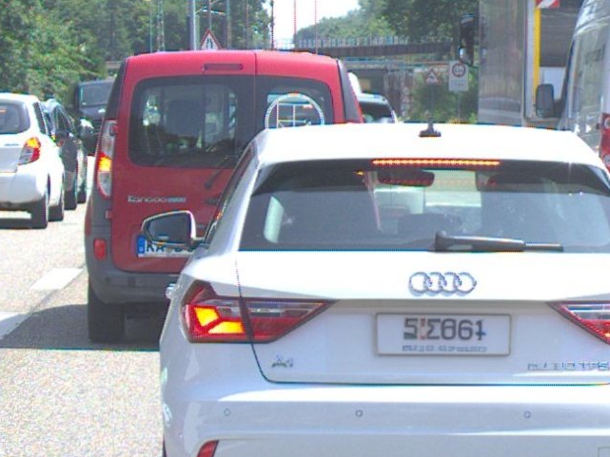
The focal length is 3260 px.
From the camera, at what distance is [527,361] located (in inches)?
382

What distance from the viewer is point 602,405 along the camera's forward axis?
9619mm

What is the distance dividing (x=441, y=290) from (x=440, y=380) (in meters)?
0.27

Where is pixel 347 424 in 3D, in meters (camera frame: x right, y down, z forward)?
(0.13, 0.57, 9.62)

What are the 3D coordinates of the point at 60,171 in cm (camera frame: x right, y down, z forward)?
(-273, -63, 3641)

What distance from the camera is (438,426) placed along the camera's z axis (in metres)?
9.61

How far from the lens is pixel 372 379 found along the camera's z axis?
969 centimetres

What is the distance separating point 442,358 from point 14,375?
795 cm

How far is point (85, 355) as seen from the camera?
18833 millimetres

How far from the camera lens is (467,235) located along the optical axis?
972cm

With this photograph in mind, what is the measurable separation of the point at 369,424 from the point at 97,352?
951 cm

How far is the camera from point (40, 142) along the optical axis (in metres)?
36.5

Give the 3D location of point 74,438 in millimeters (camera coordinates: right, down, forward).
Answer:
(-1014, 919, 14366)

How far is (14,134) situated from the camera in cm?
3643

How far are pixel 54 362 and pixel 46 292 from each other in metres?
6.41

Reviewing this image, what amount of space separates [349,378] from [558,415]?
63 centimetres

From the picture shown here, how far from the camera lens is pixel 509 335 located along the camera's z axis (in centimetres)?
978
